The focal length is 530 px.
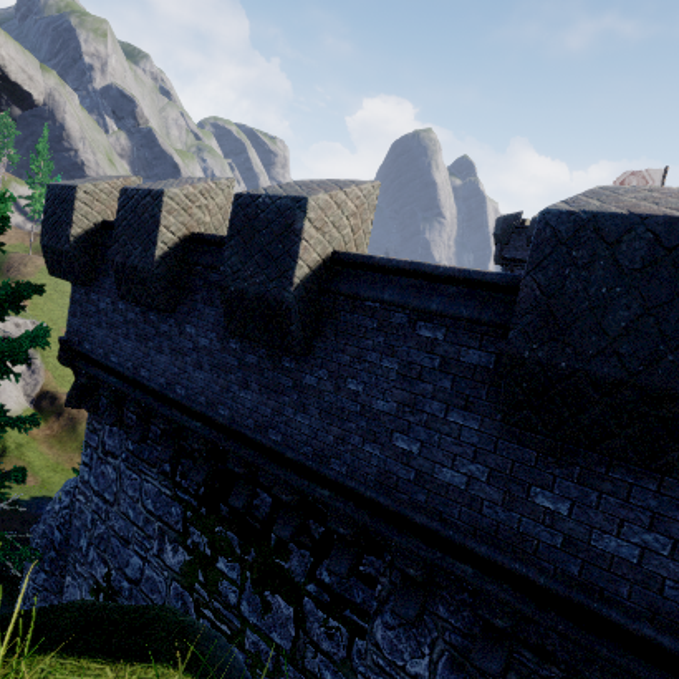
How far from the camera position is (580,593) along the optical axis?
4295 mm

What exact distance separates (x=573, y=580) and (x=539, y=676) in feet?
4.47

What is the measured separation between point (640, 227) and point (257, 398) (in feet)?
16.0

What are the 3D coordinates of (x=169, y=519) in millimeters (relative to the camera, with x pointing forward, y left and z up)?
(9085, 2938, -3123)

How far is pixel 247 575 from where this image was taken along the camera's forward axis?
7.73 m

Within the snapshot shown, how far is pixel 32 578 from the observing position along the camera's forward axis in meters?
12.3

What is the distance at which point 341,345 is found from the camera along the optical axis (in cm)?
617

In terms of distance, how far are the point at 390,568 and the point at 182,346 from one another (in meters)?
4.49

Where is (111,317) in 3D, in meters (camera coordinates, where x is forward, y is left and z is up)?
(9.75, 4.17, 0.40)

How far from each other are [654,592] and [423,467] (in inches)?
86.0

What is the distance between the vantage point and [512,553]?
472cm

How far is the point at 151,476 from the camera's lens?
9527mm

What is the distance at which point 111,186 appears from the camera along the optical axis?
10.3 metres

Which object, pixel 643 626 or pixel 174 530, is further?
pixel 174 530

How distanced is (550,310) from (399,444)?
2.20 meters

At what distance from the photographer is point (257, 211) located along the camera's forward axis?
6.47 metres

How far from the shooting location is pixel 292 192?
20.7 ft

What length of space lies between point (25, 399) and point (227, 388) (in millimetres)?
51984

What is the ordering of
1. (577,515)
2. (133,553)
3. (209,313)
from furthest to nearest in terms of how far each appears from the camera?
(133,553) → (209,313) → (577,515)

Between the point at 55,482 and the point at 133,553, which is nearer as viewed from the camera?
the point at 133,553

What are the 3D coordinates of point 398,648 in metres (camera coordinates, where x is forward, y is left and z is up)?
(6.00, -0.68, -3.58)

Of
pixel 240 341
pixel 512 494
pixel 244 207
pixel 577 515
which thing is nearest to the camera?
pixel 577 515
